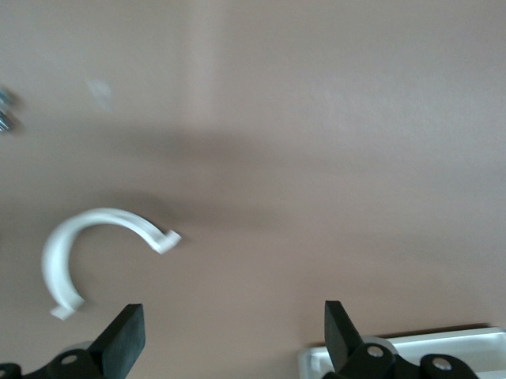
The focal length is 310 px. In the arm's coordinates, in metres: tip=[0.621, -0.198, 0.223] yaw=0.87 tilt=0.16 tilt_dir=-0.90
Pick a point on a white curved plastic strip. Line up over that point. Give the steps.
White curved plastic strip: at (58, 244)
Where the gripper would land: (252, 198)
Gap right in the picture ≈ -0.248 m
Gap up in the picture ≈ -0.053 m
Picture right, in the arm's axes = (cos(yaw), sin(yaw)) = (cos(0.87), sin(0.87)) = (0.645, 0.764)
Picture up, in the arm's axes = (-sin(yaw), cos(yaw)) = (-0.764, 0.645)
Move = gap right × picture right + gap up × picture up = -0.248 × (0.645, 0.764) + (-0.053) × (-0.764, 0.645) = (-0.119, -0.224) m
New position = tip + move = (0.621, -0.198) + (-0.119, -0.224) = (0.502, -0.422) m
Length of the move = √((-0.119)² + (-0.224)²) = 0.254 m
Lined up already (within 0.02 m)? 0.254 ≥ 0.02, so no
